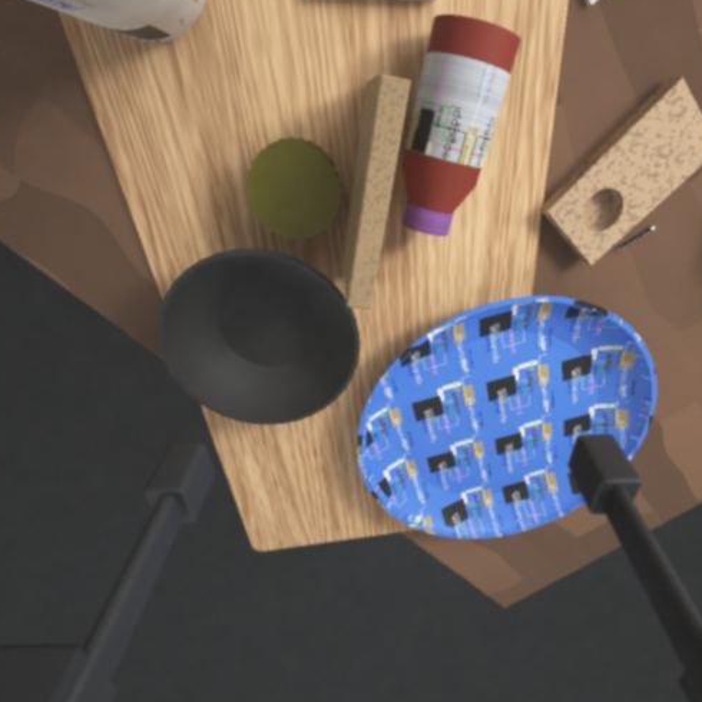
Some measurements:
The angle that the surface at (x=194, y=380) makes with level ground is 65 deg.
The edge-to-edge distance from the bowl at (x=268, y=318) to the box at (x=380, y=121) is 0.2 inches.
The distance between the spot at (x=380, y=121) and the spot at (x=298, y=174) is 2.7 inches.
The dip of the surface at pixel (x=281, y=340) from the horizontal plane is 0 deg.
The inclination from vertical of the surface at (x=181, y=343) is 31 deg.
